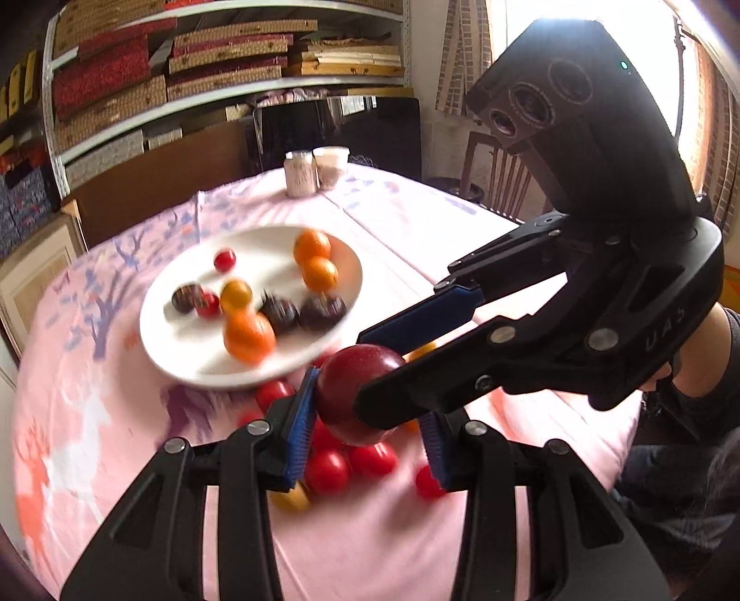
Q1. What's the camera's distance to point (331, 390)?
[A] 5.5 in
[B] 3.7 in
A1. [B]

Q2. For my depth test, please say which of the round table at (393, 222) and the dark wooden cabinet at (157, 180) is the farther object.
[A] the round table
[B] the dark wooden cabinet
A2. [B]

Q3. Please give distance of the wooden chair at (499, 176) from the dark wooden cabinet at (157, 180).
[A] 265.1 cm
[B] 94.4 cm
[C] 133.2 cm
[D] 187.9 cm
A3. [C]

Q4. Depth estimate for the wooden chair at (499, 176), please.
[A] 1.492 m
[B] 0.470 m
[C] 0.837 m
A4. [C]

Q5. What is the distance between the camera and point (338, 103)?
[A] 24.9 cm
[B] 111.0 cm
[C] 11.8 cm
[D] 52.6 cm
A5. [B]

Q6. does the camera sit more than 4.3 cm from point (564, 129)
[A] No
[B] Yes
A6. [B]

